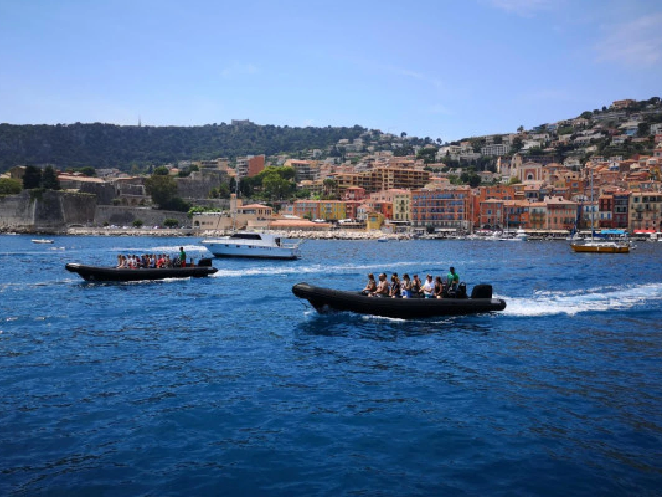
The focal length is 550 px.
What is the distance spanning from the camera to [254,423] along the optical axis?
10158 mm

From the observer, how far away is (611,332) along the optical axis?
60.2 feet

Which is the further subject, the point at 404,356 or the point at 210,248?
the point at 210,248

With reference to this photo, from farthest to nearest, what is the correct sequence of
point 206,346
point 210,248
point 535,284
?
point 210,248
point 535,284
point 206,346

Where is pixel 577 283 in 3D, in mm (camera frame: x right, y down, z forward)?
(14776, 2105, 32459)

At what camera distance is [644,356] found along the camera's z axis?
49.1 ft

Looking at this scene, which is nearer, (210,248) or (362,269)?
(362,269)

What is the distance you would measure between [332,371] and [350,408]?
8.83 feet

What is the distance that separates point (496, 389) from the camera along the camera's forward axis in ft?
40.0

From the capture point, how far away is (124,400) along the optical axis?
11315 millimetres

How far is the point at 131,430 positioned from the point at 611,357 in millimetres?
12336

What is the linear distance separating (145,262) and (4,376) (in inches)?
768

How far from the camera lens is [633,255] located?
61.8 metres

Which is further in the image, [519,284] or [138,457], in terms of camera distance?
[519,284]

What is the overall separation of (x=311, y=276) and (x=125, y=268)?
12427 mm

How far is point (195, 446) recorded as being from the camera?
9216 mm

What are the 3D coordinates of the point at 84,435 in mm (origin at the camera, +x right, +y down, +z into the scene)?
(-4257, 3229, 9550)

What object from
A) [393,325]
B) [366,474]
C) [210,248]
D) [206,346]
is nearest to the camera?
[366,474]

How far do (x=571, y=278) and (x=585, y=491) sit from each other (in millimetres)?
30663

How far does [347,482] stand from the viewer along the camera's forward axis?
8004mm

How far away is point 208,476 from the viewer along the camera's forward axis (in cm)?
821

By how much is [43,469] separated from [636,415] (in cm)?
1043

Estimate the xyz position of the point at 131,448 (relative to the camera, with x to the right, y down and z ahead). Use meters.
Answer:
(-3.28, 3.28, 9.08)
